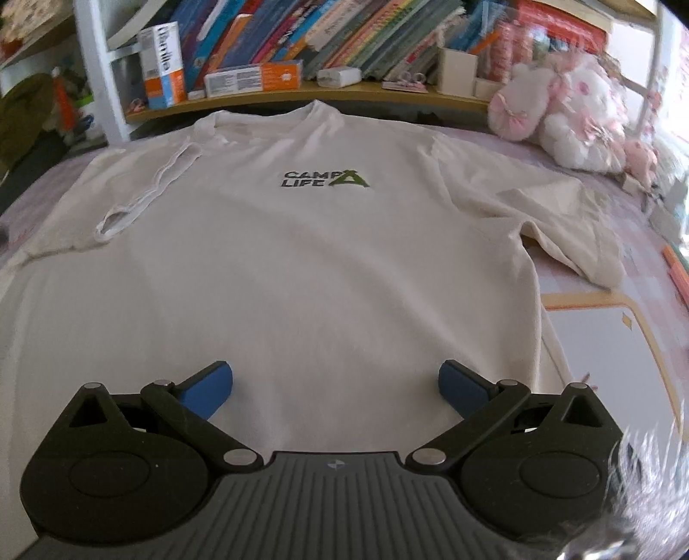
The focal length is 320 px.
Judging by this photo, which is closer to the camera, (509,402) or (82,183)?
(509,402)

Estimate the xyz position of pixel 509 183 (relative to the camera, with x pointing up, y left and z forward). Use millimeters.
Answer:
(109, -185, 290)

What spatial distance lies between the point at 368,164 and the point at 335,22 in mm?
299

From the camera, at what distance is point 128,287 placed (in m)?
0.198

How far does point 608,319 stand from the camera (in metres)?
0.171

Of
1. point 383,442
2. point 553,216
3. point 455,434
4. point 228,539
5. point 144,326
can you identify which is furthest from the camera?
point 553,216

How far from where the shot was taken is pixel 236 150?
1.097 feet

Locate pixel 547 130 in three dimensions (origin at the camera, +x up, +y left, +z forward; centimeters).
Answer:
(21.0, -28.6, 32.2)

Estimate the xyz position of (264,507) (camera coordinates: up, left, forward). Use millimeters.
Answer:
(-37, 11, 44)

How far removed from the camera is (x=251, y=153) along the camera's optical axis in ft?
1.067

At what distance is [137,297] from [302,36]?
449 mm

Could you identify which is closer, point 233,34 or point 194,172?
point 194,172

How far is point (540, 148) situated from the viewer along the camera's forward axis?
1.210ft

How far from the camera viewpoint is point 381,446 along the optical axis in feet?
0.424

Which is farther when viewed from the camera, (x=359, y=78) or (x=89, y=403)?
(x=359, y=78)

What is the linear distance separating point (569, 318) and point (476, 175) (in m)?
0.184

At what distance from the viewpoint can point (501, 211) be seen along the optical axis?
0.229 meters

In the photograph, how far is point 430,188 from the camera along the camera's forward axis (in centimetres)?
26.8

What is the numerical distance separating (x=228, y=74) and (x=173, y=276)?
362 mm

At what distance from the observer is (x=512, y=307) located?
0.568ft

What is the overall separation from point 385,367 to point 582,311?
15.3 cm

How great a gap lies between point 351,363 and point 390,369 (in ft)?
0.065

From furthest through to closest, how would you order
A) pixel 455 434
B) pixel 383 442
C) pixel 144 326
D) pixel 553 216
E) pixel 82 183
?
pixel 82 183
pixel 553 216
pixel 144 326
pixel 383 442
pixel 455 434
